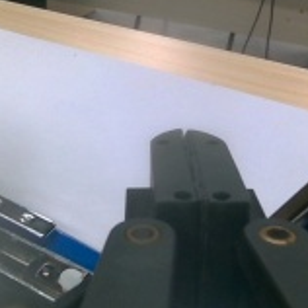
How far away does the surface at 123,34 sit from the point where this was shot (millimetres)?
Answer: I'd estimate 409 mm.
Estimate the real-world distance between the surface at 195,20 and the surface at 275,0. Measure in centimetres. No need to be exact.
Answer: The distance is about 25 cm.
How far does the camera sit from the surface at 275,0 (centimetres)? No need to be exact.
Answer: Maybe 127 cm.
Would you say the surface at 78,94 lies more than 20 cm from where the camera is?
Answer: Yes.
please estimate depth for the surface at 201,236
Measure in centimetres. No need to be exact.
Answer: About 8 cm from the camera.
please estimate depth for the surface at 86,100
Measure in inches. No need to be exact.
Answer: Its depth is about 11 in.
